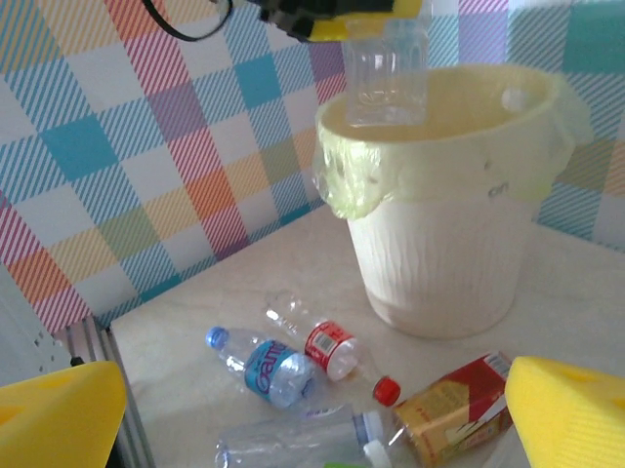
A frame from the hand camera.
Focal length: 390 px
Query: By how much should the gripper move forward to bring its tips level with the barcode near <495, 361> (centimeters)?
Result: 24.0 centimeters in the pointing direction.
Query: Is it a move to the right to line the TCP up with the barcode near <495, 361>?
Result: Yes.
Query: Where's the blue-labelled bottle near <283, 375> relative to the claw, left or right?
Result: Left, as far as I can tell.
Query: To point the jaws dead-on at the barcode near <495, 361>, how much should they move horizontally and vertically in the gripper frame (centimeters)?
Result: Shift 19.9 centimeters right and 23.0 centimeters down.
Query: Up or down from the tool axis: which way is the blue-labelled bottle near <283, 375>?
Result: The gripper should go down.
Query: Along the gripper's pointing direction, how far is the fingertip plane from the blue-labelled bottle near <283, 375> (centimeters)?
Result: Around 26.9 centimeters forward.
